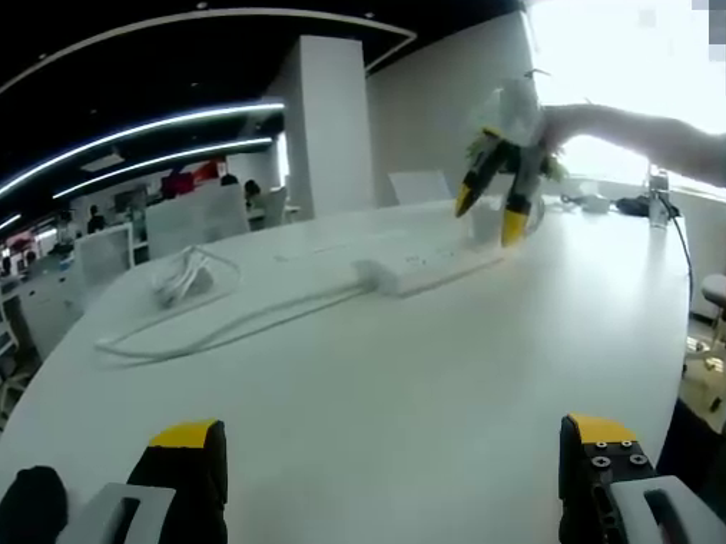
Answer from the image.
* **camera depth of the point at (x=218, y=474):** 7.1 cm.
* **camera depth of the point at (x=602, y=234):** 51.7 cm.
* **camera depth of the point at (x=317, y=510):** 8.7 cm.
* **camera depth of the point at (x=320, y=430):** 13.1 cm.
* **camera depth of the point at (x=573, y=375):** 14.0 cm.
